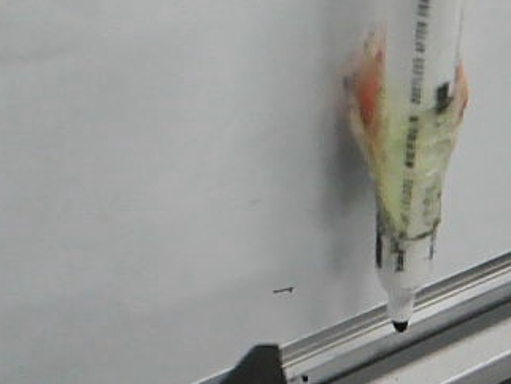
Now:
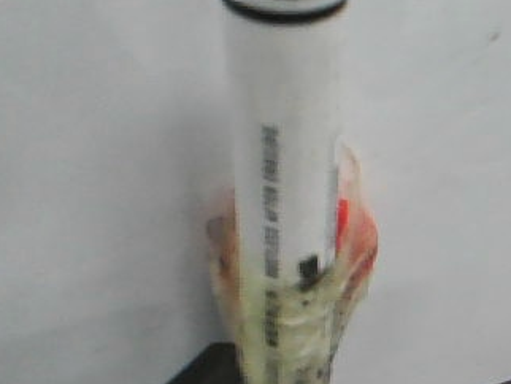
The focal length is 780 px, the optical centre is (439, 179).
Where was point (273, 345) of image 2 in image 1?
[410, 166]
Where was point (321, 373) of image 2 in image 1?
[439, 196]
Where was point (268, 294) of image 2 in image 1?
[411, 119]
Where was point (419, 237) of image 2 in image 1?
[493, 93]
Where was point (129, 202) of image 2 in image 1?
[287, 63]
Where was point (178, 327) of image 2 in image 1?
[313, 179]
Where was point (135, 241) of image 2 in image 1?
[289, 99]
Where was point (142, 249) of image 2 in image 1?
[292, 106]
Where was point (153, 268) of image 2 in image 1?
[299, 124]
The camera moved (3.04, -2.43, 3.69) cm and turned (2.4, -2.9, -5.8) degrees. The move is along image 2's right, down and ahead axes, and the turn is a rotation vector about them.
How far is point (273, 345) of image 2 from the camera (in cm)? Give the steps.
Match in image 1: (410, 166)
Lens distortion: small
Corrected for the turn = (410, 166) rotated by (-2.4, 2.9, 5.8) degrees = (449, 198)
Parallax in x = 449 - 273 = 176 px
Pixels from centre = 449 - 439 = 10 px
Depth = (focal length · move right - pixels from centre · move ahead) / parallax = (780 · 3.04 - 10 · 3.69) / 176 = (2371.2 - 36.9) / 176 = 2334.3 / 176 = 13.3 cm
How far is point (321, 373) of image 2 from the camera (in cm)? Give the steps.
Match in image 1: (439, 196)
Lens distortion: small
Corrected for the turn = (439, 196) rotated by (-2.4, 2.9, 5.8) degrees = (475, 231)
Parallax in x = 475 - 321 = 154 px
Pixels from centre = 475 - 439 = 36 px
Depth = (focal length · move right - pixels from centre · move ahead) / parallax = (780 · 3.04 - 36 · 3.69) / 154 = (2371.2 - 132.84) / 154 = 2238.36 / 154 = 14.5 cm
